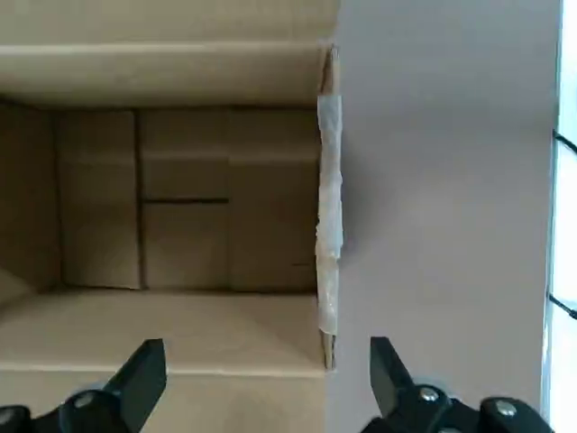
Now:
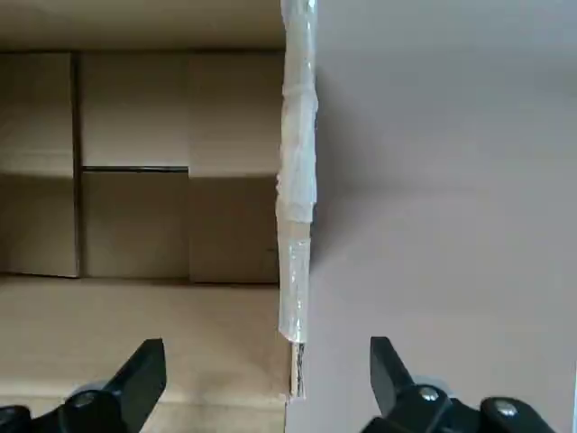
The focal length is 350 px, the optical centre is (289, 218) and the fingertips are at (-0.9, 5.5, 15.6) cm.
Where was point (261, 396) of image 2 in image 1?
[301, 370]
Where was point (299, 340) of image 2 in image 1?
[333, 333]
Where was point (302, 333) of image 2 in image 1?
[335, 328]
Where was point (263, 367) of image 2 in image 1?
[301, 350]
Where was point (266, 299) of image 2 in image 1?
[296, 304]
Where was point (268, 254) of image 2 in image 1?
[294, 268]
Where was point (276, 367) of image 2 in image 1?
[311, 349]
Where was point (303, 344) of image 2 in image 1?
[335, 335]
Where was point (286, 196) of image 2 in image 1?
[322, 240]
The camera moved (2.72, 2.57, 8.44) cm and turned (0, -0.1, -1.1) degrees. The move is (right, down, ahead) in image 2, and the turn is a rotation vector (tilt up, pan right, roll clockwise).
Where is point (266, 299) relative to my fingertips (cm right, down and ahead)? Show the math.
In image 1: (296, 304)
Lens distortion: small
With the camera's turn undone = (296, 304) rotated by (0, 0.1, 1.1) degrees = (295, 304)
Disparity in x = 295 - 266 = 29 px
Pixels from centre = 295 - 289 = 6 px
Depth = (focal length * move right - pixels from centre * move ahead) / disparity = (350 * 2.72 - 6 * 8.44) / 29 = (952 - 50.64) / 29 = 901.36 / 29 = 31.1 cm
Right of the camera = (x - centre x) * depth / focal length = (266 - 289) * 31.1 / 350 = -2.0 cm
Down from the camera = (y - centre y) * depth / focal length = (299 - 218) * 31.1 / 350 = 7.2 cm
From the fingertips = (right, down, depth) - fingertips = (-2.0, 7.2, 31.1) - (-0.9, 5.5, 15.6) = (-1.1, 1.7, 15.5) cm
Between the fingers? no
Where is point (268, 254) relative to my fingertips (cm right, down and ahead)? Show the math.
In image 1: (294, 268)
Lens distortion: small
With the camera's turn undone = (294, 268) rotated by (0, 0.1, 1.1) degrees = (294, 268)
Disparity in x = 294 - 268 = 26 px
Pixels from centre = 294 - 289 = 5 px
Depth = (focal length * move right - pixels from centre * move ahead) / disparity = (350 * 2.72 - 5 * 8.44) / 26 = (952 - 42.2) / 26 = 909.8 / 26 = 35.0 cm
Right of the camera = (x - centre x) * depth / focal length = (268 - 289) * 35.0 / 350 = -2.1 cm
Down from the camera = (y - centre y) * depth / focal length = (254 - 218) * 35.0 / 350 = 3.6 cm
From the fingertips = (right, down, depth) - fingertips = (-2.1, 3.6, 35.0) - (-0.9, 5.5, 15.6) = (-1.2, -1.9, 19.4) cm
Between the fingers? no
